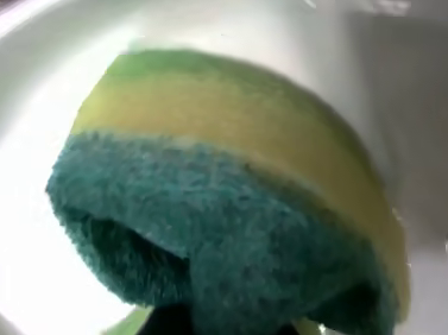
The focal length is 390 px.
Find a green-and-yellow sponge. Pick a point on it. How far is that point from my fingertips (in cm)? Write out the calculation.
Where the fingertips would meet: at (217, 273), depth ~ 9.5 cm
Green-and-yellow sponge: at (222, 210), depth ~ 6.8 cm
Ahead = object depth - fingertip depth = 6.8 - 9.5 = -2.7 cm
Right of the fingertips ~ 0.1 cm
Down from the fingertips ~ -2.1 cm
Total distance = sqrt(ahead**2 + right**2 + down**2) = sqrt((-2.7)**2 + 0.1**2 + (-2.1)**2) = 3.4 cm
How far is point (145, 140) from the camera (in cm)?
7.1
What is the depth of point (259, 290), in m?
0.067
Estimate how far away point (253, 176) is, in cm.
6.8
